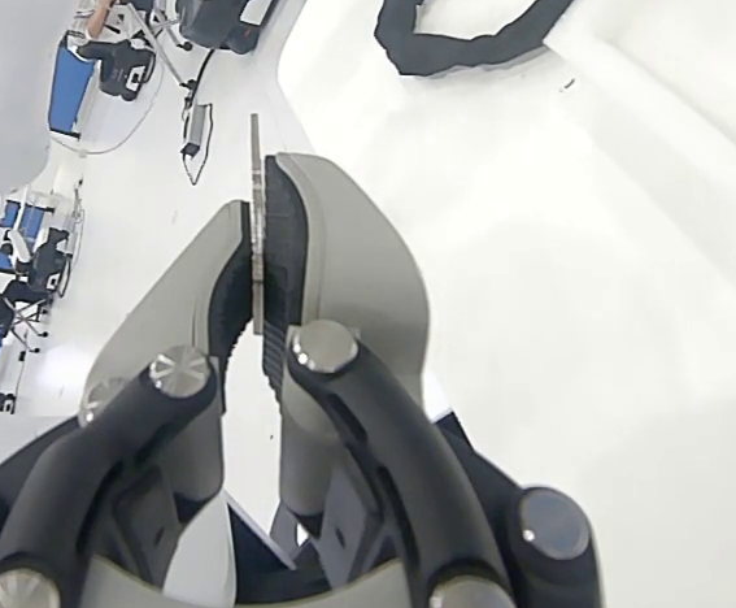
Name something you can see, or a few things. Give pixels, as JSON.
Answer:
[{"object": "thin metal key", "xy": [257, 190]}, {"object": "chain", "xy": [471, 51]}]

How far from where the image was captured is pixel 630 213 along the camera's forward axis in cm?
37.2

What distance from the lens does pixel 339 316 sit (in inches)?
4.10

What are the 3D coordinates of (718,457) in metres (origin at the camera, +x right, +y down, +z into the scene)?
(0.154, 0.065, 0.321)

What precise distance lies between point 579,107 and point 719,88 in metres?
0.090

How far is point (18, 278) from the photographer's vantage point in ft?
14.609

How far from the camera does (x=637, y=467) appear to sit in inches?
13.67

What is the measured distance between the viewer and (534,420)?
399 millimetres

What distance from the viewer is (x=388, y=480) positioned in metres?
0.079

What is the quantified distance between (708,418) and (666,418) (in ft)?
0.062

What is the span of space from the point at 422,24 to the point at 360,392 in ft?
1.765

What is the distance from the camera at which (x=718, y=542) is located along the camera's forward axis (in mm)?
315

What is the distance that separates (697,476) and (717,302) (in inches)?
3.13

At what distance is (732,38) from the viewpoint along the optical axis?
32.4cm

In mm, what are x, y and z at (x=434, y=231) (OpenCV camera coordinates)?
(55, -56, 492)
